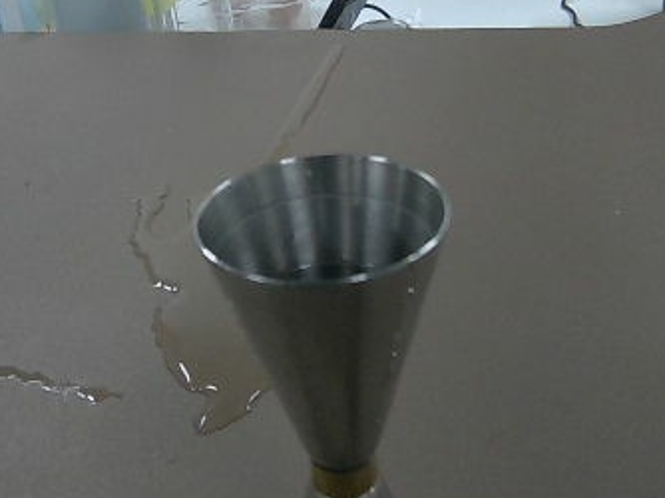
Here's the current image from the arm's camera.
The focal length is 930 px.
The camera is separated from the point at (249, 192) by 0.183 metres.
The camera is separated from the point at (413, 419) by 0.290 metres.
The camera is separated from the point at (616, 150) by 0.428 metres.
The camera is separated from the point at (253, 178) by 0.184 metres.
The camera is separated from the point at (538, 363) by 0.307 metres.
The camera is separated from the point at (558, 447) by 0.274 metres.
